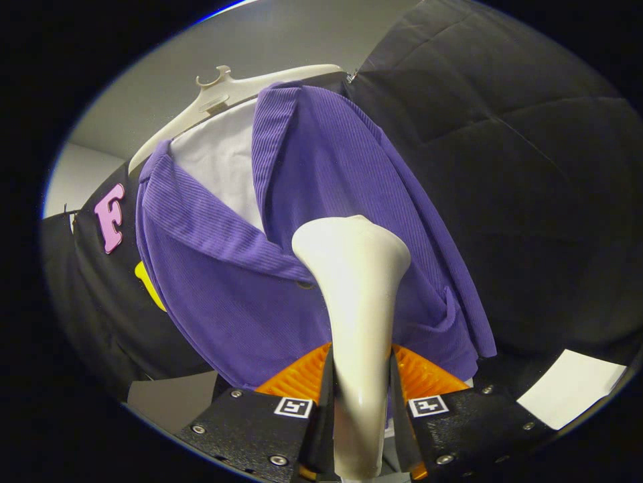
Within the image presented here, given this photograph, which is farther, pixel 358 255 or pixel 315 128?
pixel 315 128

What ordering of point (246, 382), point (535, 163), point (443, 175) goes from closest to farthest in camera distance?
point (246, 382) < point (535, 163) < point (443, 175)

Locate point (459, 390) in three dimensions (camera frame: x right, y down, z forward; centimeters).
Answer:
(5.0, 6.7, 5.2)

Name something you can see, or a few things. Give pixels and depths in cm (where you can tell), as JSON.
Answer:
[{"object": "white hanger", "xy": [219, 94]}, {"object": "purple shirt", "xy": [326, 201], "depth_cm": 19.4}, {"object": "pale wall", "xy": [272, 40]}, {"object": "white garment steamer", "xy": [357, 288], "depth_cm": 11.5}]

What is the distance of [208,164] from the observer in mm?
214

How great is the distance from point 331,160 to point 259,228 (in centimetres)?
9.8

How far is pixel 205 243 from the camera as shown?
0.616 ft

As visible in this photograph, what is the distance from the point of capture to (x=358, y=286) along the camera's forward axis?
4.54 inches

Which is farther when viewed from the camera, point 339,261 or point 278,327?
point 278,327

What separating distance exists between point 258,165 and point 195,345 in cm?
24.6

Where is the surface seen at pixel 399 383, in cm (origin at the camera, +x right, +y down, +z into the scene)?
(3.2, 7.3, 7.4)

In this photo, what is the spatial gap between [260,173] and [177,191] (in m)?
0.099

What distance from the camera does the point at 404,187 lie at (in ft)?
0.619

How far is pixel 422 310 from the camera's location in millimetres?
188

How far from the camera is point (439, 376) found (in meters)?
0.074

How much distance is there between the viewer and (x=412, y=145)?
2.224 ft

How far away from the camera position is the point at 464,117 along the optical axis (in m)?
0.407

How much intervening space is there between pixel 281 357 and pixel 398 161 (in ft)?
0.884
